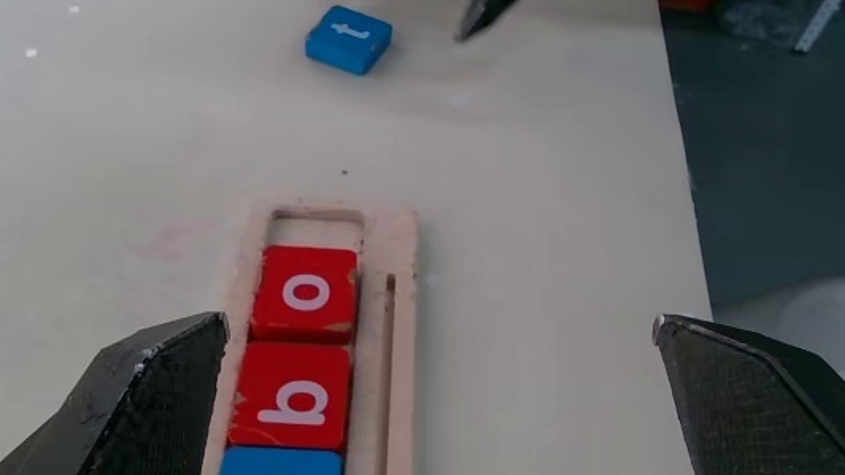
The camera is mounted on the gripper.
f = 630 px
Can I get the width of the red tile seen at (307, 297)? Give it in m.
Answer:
0.030 metres.
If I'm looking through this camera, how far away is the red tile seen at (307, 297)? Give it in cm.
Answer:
19.2 centimetres.
